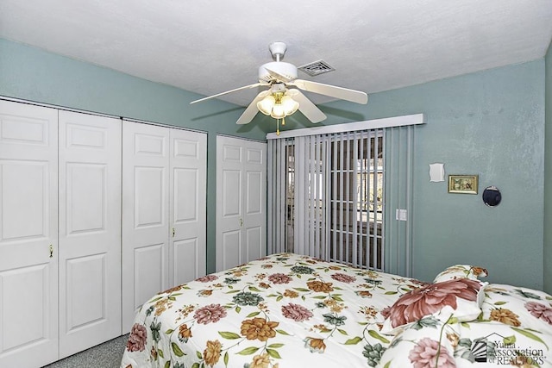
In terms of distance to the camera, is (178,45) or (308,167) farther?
(308,167)

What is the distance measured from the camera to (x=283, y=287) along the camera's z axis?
83.1 inches

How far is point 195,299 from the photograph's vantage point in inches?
74.0

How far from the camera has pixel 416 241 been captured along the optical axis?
3080 millimetres

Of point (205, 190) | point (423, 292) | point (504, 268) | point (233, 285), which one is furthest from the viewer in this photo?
point (205, 190)

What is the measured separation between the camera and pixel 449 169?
113 inches

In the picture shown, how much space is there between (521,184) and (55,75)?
156 inches

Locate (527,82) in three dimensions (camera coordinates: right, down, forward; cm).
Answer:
(211, -85, 247)

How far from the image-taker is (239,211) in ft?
12.8

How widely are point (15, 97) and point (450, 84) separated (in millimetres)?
3693

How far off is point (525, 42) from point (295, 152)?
246cm

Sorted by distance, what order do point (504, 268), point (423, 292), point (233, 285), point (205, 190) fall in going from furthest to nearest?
point (205, 190)
point (504, 268)
point (233, 285)
point (423, 292)

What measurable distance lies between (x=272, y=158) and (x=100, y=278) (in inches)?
98.5

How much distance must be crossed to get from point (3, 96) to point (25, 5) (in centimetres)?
79

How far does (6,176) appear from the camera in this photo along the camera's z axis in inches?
85.0

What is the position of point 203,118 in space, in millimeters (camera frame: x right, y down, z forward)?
(-855, -769, 3459)

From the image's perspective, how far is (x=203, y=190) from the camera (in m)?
3.48

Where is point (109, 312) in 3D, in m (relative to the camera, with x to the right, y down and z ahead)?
(-1.54, 1.19, 2.73)

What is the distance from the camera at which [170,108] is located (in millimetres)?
3135

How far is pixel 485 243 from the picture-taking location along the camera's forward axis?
2691 millimetres

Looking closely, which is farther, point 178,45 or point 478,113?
point 478,113

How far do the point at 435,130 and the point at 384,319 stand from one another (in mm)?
2081

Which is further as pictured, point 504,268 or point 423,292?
point 504,268
